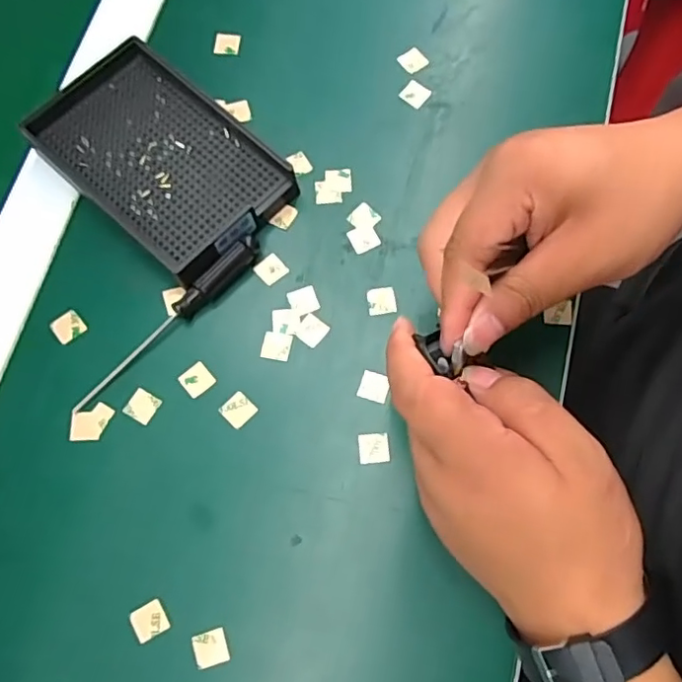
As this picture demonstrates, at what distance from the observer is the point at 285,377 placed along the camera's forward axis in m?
0.317

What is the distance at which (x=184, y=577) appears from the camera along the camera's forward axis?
0.942 ft

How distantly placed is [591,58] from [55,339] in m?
0.370

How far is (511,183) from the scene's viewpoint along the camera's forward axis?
0.234 m

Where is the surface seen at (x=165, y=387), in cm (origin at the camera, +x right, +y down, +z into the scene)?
(-9.4, 2.6, 32.0)

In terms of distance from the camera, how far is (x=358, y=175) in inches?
14.07

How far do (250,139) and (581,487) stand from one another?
262 millimetres

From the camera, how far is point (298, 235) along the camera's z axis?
0.347 meters

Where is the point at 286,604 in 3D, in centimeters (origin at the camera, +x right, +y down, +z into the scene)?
(-2.7, 13.1, 28.0)

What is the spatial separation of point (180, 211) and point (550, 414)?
233 mm

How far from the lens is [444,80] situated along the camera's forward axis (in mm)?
377

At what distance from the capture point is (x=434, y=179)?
353mm

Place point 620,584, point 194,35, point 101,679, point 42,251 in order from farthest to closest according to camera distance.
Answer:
point 194,35 > point 42,251 > point 101,679 > point 620,584

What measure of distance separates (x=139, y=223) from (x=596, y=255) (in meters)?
0.243

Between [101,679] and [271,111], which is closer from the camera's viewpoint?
[101,679]

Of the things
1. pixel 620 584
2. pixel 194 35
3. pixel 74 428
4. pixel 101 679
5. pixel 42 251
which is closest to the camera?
pixel 620 584

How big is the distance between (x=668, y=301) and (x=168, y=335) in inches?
11.11

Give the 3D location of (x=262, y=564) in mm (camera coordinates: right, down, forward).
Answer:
(-39, 112, 286)

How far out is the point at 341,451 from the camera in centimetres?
30.3

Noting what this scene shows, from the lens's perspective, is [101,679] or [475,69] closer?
[101,679]

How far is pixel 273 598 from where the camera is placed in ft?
0.922

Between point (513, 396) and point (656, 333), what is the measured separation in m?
0.134

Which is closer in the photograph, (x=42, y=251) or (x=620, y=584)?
(x=620, y=584)
